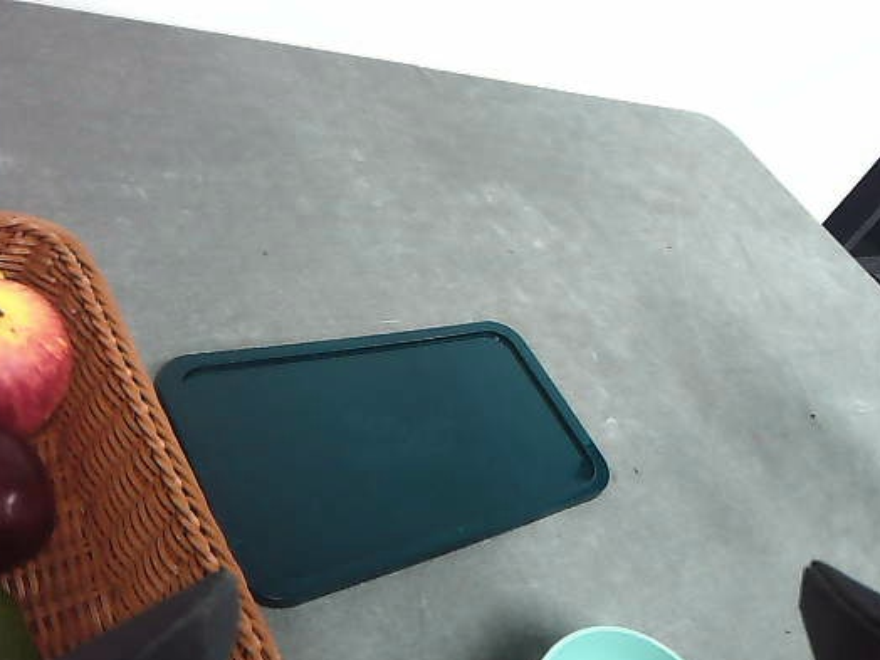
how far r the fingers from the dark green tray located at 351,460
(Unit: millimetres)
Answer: 335
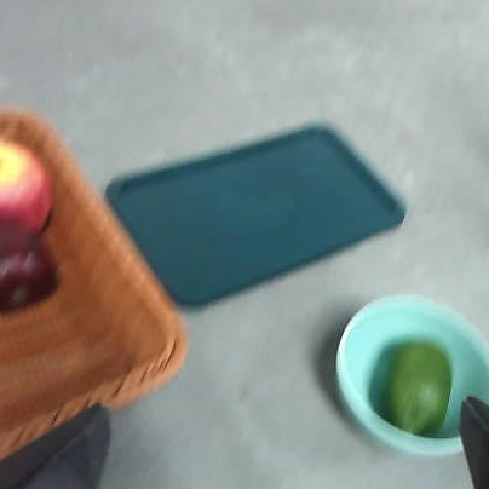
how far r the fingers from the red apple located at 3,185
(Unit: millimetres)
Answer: 359
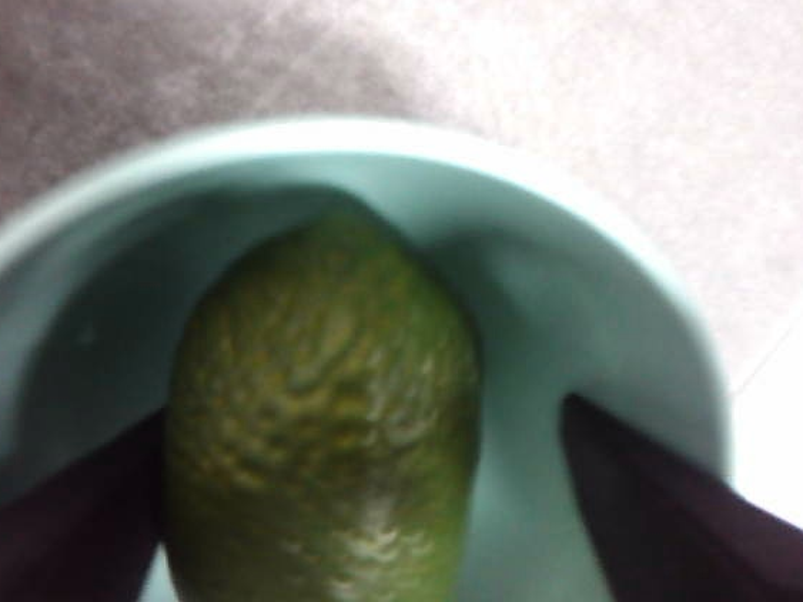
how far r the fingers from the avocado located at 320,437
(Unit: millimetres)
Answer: 39
